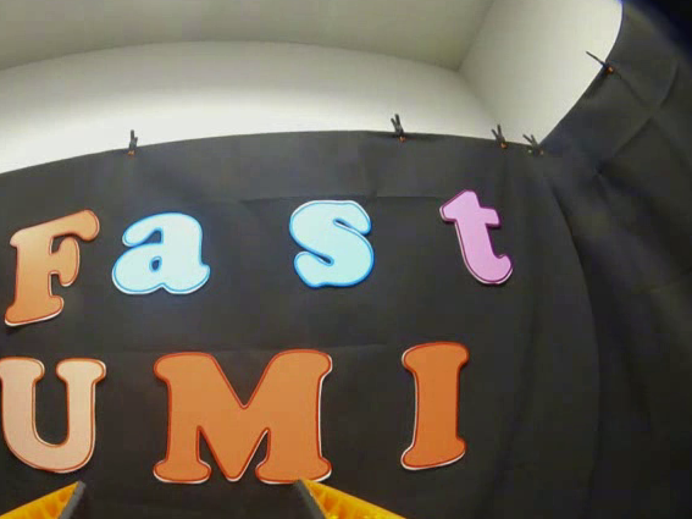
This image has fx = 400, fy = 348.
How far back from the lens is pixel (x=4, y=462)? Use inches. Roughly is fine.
about 21 in
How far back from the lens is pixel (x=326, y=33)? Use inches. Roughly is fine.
about 81 in
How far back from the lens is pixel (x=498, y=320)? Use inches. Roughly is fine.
about 34 in
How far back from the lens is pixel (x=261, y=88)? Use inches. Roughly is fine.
about 70 in
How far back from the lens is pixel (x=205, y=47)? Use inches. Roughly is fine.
about 74 in
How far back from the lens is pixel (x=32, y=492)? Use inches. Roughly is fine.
about 20 in
